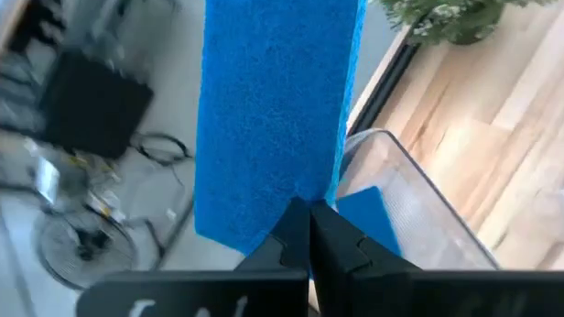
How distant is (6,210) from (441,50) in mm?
3957

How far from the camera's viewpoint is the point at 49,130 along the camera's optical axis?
1.722m

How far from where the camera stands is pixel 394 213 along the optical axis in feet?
1.283

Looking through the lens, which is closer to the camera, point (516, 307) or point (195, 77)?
point (516, 307)

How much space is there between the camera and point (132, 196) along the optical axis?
202.9cm

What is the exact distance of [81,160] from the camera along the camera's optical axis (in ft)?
7.099

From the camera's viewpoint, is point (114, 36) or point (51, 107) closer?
point (51, 107)

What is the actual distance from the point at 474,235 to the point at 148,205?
194.0cm

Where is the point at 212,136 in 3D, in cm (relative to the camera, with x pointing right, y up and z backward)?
(-2.8, 0.9, -12.2)

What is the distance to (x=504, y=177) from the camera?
34.1cm

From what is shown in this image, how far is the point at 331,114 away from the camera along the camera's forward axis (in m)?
0.104

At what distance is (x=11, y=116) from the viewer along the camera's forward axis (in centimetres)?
206.1

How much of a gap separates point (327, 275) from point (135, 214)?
216.5 centimetres

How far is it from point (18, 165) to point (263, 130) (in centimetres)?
351.3

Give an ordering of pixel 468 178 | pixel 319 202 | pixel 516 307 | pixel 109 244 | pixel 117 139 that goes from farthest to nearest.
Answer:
pixel 117 139
pixel 109 244
pixel 468 178
pixel 319 202
pixel 516 307

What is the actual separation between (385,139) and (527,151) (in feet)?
0.530

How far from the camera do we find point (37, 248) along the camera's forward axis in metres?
1.383

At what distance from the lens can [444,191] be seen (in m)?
0.368

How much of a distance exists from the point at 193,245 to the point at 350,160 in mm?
1432

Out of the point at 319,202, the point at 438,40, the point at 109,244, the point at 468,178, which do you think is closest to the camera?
the point at 319,202

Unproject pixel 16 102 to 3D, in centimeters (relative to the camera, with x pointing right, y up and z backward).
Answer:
(-169.4, 35.9, -187.4)

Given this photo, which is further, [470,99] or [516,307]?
[470,99]

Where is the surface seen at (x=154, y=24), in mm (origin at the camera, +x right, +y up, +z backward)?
(-997, 1046, -2311)
